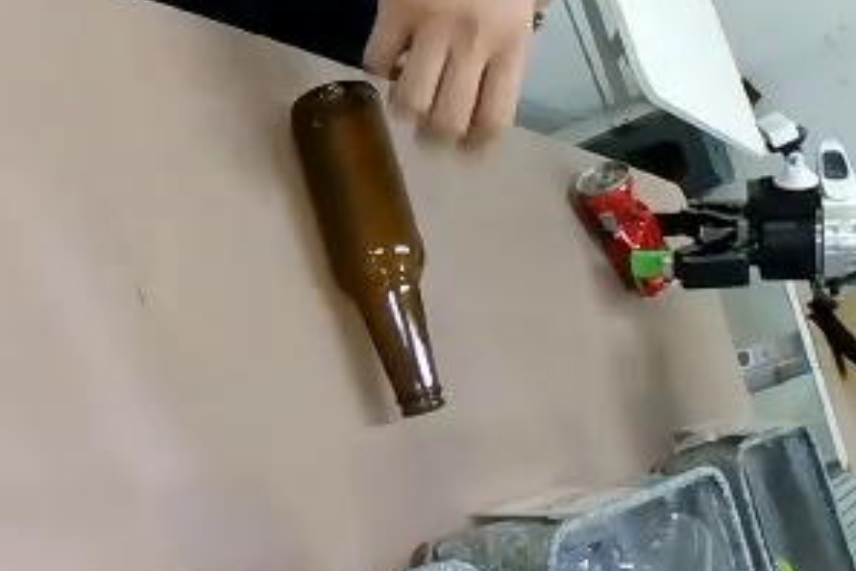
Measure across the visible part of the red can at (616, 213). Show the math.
True span ~ 12.8 cm
Edges: (591, 167), (660, 290)
Apparent span = sqrt((660 - 591)**2 + (290 - 167)**2) = 141 px
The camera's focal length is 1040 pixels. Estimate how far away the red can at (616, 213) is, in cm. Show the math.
Depth = focal length * true span / apparent span = 1040 * 12.8 / 141 = 94.4 cm
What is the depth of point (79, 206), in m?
0.43
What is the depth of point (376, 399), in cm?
58.4
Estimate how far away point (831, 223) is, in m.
0.85
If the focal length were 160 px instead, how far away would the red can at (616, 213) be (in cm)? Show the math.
Depth = focal length * true span / apparent span = 160 * 12.8 / 141 = 14.5 cm
